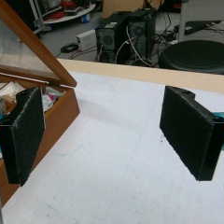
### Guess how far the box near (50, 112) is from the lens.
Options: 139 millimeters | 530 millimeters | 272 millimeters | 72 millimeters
272 millimeters

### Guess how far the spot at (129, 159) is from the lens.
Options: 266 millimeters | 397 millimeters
266 millimeters

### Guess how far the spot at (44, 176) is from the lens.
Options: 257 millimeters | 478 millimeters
257 millimeters

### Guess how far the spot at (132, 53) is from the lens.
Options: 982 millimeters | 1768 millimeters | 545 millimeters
1768 millimeters

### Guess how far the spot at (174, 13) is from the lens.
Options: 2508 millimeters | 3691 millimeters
2508 millimeters

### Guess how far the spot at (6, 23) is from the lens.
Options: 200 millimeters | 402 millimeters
200 millimeters

